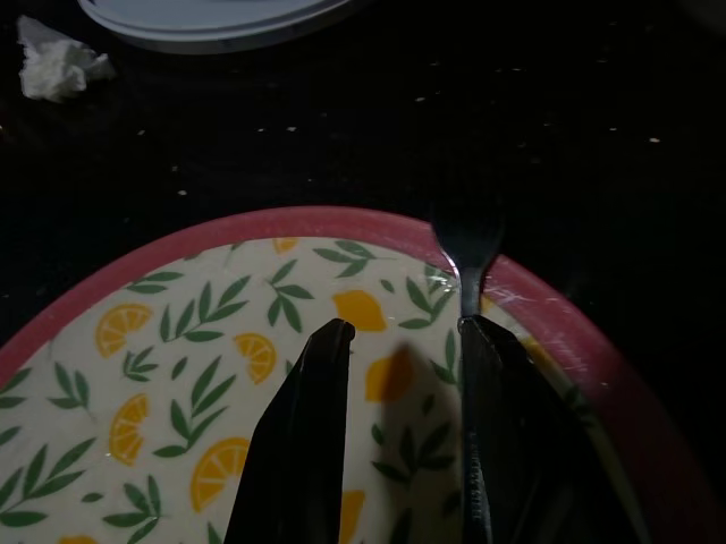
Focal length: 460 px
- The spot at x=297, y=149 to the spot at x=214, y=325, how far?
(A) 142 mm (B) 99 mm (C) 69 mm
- B
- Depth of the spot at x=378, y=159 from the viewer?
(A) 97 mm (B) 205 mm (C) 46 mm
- B
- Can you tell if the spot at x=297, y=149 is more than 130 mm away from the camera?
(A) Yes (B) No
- A
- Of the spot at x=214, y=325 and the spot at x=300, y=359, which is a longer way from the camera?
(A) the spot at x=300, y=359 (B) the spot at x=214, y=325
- B
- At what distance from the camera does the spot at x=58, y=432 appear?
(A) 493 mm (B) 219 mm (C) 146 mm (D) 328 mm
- C
